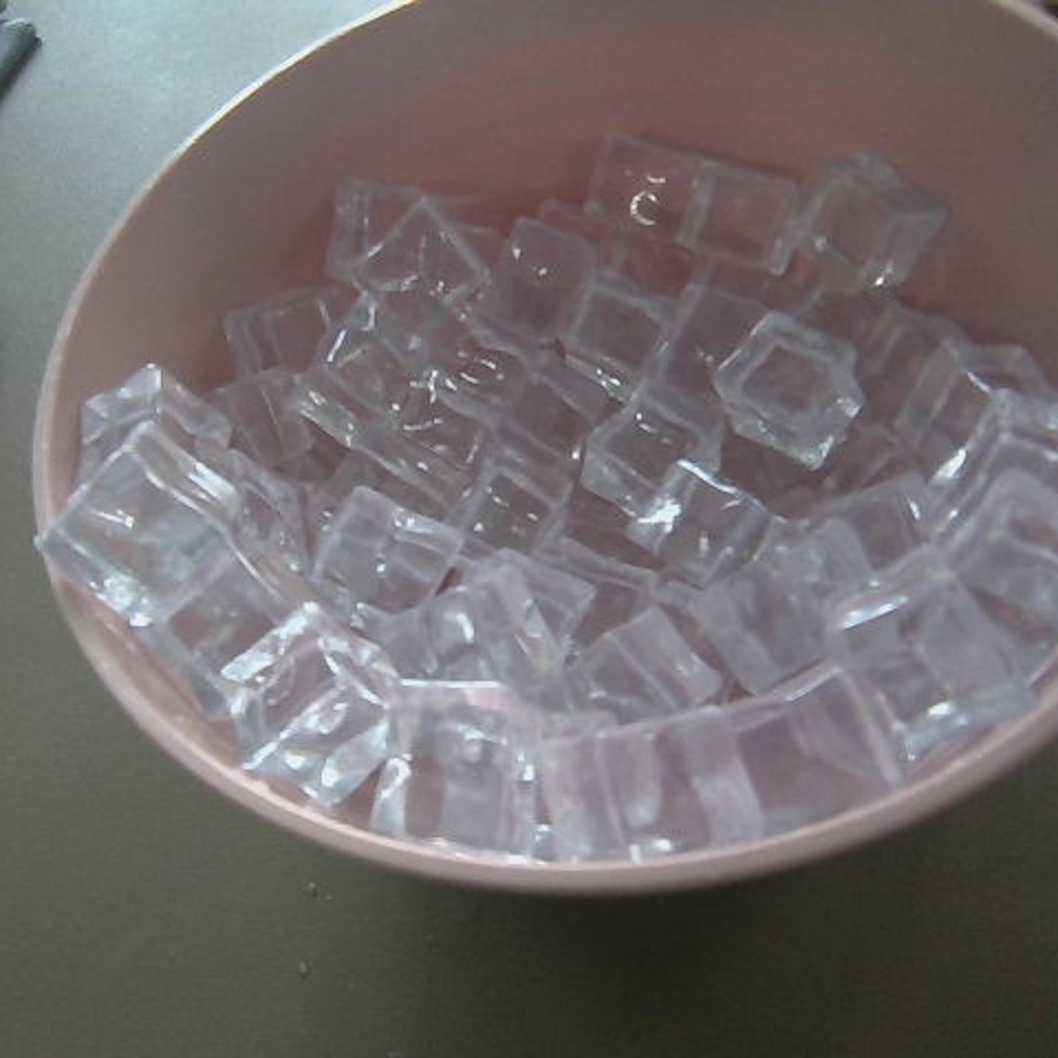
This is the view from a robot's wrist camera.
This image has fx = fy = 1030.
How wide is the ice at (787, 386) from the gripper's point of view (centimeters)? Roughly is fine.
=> The real-world width of the ice at (787, 386) is close to 3 cm.
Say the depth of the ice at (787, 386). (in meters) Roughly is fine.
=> Along the camera's viewing axis, the ice at (787, 386) is 0.21 m out.
